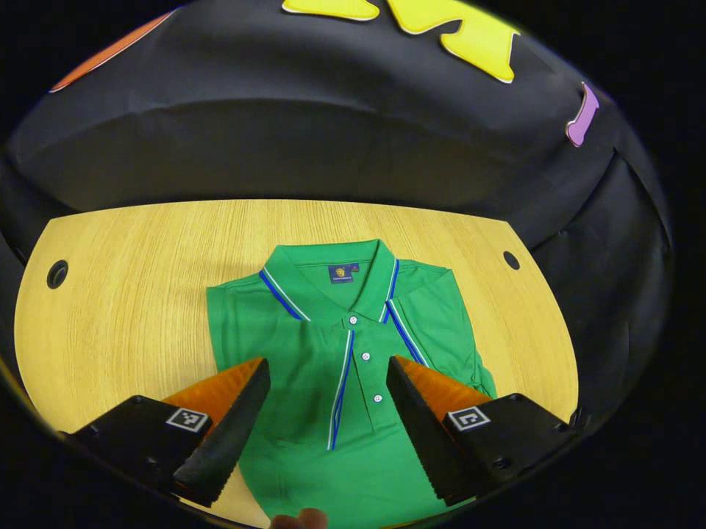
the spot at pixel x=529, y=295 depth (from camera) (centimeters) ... 38.3
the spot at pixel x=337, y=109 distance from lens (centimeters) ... 22.9
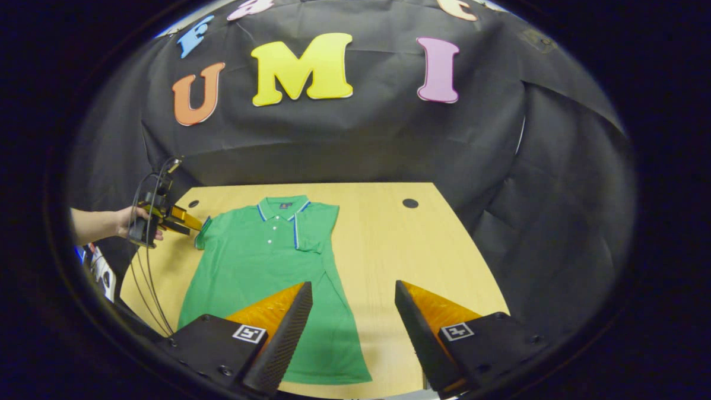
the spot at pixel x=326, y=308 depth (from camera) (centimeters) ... 29.6
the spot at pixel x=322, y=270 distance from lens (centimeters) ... 37.7
